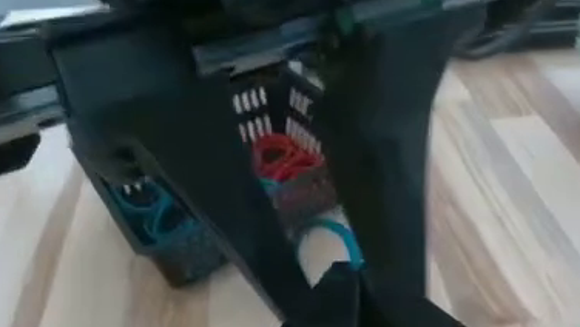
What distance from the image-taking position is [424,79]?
115 millimetres

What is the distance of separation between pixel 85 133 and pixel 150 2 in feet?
0.102

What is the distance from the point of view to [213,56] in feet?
0.380

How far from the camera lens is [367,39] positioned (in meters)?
0.110

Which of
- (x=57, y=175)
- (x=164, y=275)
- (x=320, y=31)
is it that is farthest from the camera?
(x=57, y=175)

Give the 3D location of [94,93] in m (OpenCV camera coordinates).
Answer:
(-0.037, -0.013, 0.098)

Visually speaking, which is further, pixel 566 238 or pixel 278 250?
pixel 566 238

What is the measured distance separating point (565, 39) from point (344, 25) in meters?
0.452

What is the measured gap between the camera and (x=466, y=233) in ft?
1.001

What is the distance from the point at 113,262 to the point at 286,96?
0.531 ft

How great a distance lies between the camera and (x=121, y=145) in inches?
4.03

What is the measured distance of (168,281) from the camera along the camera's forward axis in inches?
10.62

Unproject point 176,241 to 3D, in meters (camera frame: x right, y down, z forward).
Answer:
(-0.055, 0.038, 0.246)

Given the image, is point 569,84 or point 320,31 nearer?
point 320,31

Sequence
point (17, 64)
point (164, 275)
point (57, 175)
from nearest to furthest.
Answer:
point (17, 64), point (164, 275), point (57, 175)

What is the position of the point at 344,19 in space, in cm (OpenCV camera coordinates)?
(1.3, -3.4, 12.1)

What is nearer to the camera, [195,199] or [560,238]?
[195,199]

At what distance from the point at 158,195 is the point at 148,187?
0.010 meters

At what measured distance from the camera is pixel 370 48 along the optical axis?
0.110 metres

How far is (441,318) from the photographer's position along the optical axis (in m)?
0.075

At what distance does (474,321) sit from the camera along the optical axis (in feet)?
0.842

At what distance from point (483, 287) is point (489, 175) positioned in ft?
0.333

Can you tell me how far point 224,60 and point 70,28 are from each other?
0.107 ft
